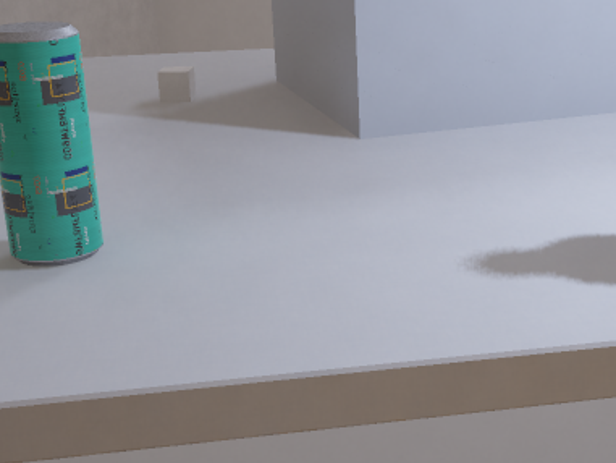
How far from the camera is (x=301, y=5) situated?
1071 mm

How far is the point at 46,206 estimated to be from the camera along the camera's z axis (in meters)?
0.654

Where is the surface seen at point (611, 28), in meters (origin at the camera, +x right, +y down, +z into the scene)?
(0.267, -0.179, 0.969)

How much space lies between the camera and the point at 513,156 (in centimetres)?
86.1

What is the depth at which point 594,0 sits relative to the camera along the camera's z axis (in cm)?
95.7

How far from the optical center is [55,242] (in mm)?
661

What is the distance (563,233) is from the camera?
676 millimetres

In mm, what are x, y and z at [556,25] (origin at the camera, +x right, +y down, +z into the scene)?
(214, -178, 955)

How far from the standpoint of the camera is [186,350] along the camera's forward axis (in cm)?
54.1

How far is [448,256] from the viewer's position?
648 millimetres

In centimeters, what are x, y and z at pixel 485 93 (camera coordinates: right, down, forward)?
(15.2, -11.9, 95.6)

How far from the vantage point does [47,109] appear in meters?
0.639
